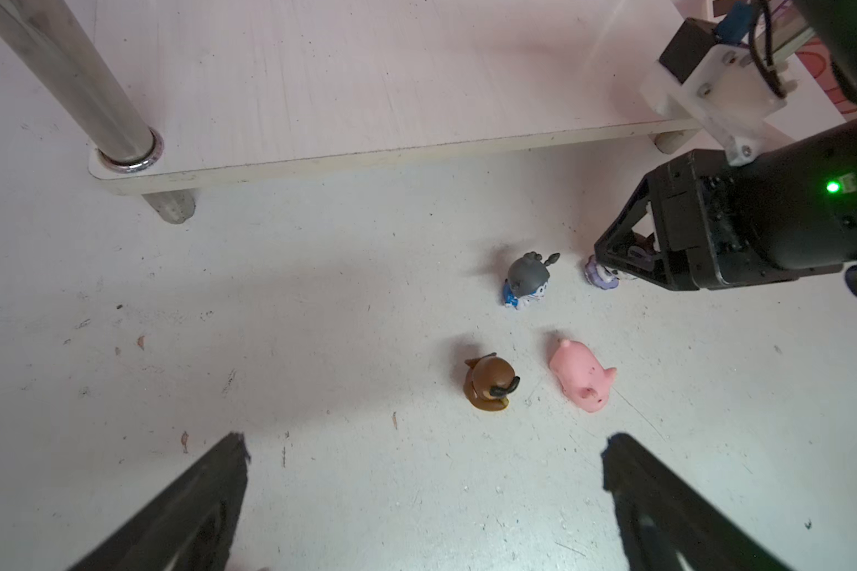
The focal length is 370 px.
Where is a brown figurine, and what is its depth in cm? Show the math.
Position in the image: (486, 381)
Opposite edges: (489, 410), (493, 353)
Size in pixels = √((493 − 489)² + (410 − 353)²) = 57 px
Physical size ≈ 3.3 cm
Depth = focal length × physical size / size in pixels = 370 × 3.3 / 57 = 21.4 cm
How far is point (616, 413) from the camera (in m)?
0.273
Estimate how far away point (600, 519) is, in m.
0.243
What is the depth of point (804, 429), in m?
0.300
